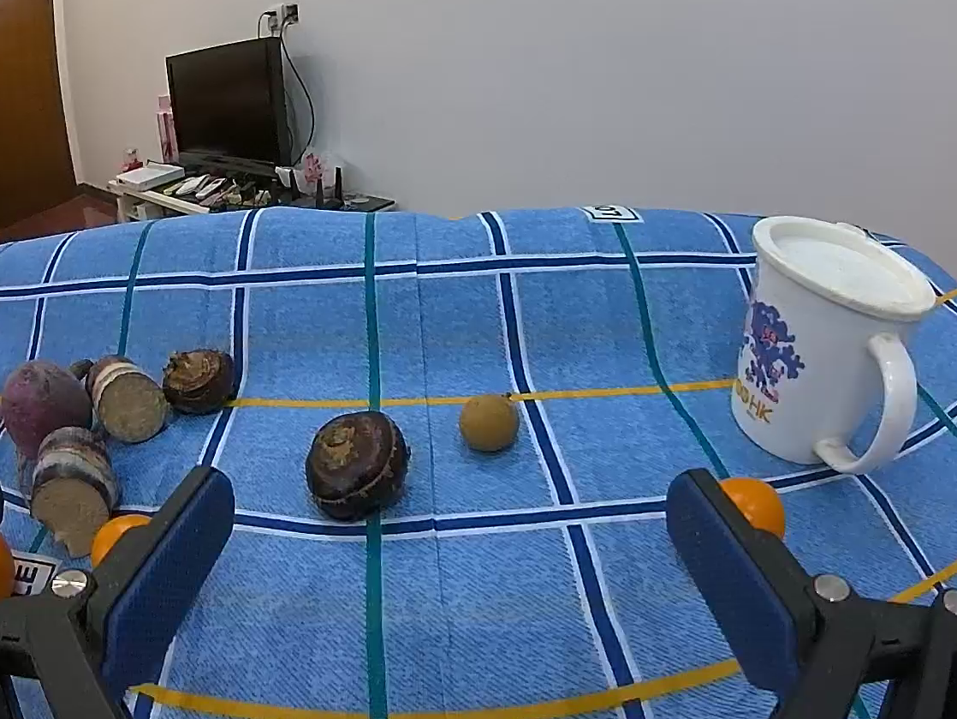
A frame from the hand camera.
The horizontal direction the small tan longan must move in the image to reach the white mug is right.
Since the white mug won't move, the blue checked cloth at (442, 596) must go to the right in the image to meet it.
In this shot, the vertical image direction of the white mug with respect to the blue checked cloth at (442, 596) is up.
The vertical direction in the picture that takes the small tan longan to the blue checked cloth at (442, 596) is down.
